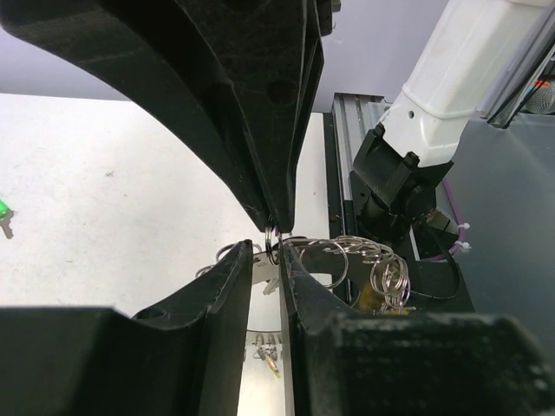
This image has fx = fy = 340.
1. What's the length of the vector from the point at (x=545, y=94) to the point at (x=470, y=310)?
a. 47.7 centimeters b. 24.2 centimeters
a.
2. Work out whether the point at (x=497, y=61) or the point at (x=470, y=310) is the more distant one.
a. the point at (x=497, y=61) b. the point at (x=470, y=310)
b.
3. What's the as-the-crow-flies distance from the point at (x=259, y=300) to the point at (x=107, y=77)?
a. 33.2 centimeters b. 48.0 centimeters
a.
